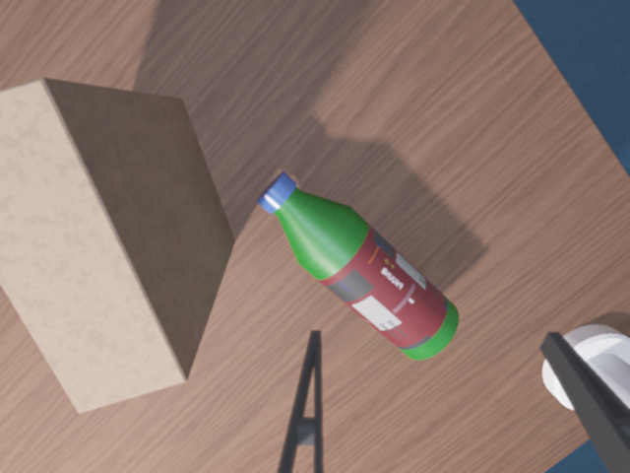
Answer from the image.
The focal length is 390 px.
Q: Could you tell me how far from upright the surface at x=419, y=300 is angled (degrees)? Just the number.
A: 58
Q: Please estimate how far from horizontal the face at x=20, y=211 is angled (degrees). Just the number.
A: 0
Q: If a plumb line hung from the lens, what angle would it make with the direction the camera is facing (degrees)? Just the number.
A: 18
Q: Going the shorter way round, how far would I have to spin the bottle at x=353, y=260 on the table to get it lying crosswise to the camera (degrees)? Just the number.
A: 44
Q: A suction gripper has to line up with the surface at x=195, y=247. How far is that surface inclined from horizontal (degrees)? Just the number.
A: 90
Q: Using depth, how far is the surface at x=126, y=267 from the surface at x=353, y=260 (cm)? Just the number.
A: 16.7
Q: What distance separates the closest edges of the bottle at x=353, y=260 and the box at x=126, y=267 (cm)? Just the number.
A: 3.1
